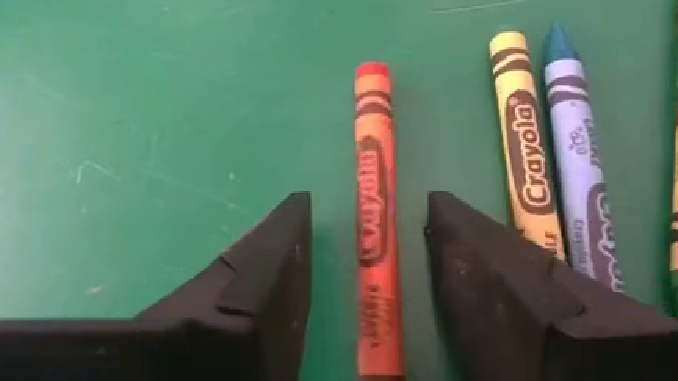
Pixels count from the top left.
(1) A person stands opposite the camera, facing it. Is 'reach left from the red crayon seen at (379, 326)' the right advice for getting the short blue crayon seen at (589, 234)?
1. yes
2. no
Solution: 1.
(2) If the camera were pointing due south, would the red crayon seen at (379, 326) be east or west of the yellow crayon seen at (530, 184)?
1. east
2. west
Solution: 1.
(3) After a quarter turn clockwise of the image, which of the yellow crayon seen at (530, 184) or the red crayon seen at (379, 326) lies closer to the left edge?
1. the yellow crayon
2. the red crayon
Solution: 2.
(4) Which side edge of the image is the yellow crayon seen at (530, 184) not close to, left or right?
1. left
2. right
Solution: 1.
